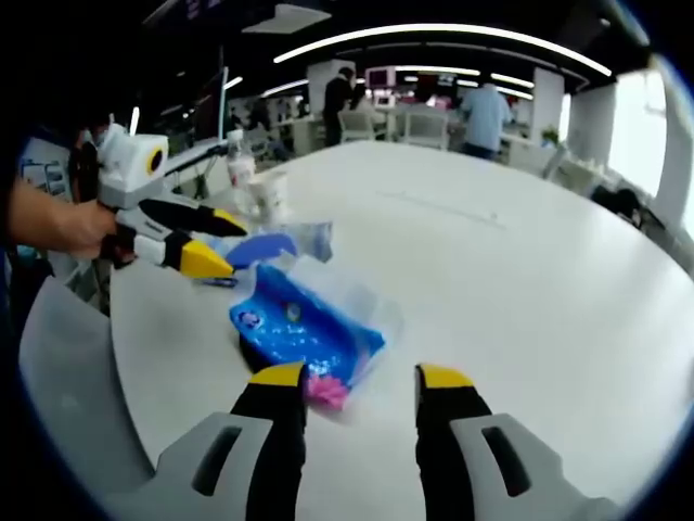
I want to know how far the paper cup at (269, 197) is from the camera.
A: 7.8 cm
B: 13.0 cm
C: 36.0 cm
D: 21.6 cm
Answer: C: 36.0 cm
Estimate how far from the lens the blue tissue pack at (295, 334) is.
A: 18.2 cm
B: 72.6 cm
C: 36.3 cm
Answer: A: 18.2 cm
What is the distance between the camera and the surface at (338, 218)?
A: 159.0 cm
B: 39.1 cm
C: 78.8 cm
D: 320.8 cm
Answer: B: 39.1 cm
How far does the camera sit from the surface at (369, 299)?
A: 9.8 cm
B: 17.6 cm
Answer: B: 17.6 cm
